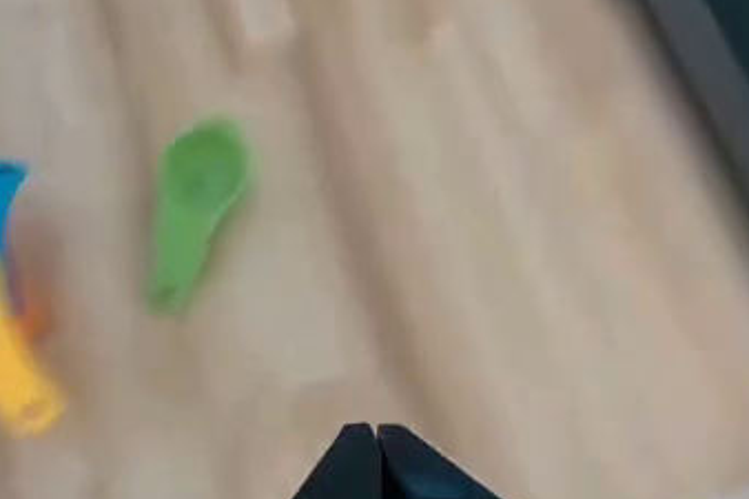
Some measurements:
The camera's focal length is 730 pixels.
1. Which side of the fingers is the green cup on, and how far over? Use cm. Round it. Return JSON. Use signs: + is right.
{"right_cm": -9}
2. How far off is the green cup from whoever took this picture? Use cm. Round it. Return JSON.
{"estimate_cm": 50}
